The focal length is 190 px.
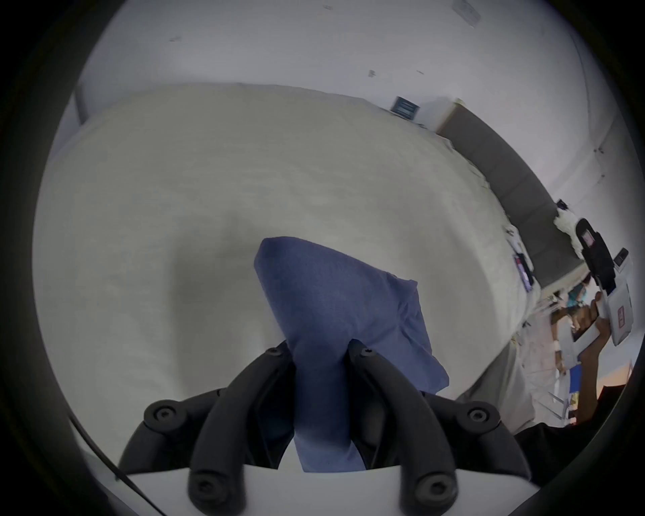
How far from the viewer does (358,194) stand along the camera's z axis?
1.086ft

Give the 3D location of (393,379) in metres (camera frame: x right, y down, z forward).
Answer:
(0.030, 0.051, 0.066)

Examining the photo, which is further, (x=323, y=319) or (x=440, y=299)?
(x=440, y=299)

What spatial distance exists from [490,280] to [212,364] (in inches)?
24.12

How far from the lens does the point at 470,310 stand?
12.01 inches

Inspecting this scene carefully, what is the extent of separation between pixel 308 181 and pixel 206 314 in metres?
0.25

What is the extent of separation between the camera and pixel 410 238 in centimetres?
32.7

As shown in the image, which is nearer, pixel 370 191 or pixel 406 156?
pixel 370 191

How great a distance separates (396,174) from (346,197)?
20.5 cm

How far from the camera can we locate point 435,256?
331mm

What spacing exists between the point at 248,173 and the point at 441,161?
0.75 m

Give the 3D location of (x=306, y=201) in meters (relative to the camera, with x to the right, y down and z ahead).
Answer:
(-0.025, -0.087, 0.282)

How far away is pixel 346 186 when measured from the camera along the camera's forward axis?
330mm

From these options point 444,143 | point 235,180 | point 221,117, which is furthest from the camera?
point 444,143

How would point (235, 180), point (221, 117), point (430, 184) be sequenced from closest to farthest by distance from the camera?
point (235, 180)
point (221, 117)
point (430, 184)

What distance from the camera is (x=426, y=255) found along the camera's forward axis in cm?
32.3

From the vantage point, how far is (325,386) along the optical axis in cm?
8.6

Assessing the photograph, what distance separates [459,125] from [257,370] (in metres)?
1.42

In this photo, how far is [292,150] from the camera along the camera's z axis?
33.4 centimetres

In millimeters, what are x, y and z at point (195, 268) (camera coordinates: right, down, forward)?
(-147, 12, 188)

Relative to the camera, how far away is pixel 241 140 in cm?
30.6

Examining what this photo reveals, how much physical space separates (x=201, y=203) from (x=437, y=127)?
1442 millimetres

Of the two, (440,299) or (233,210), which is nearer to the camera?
(233,210)
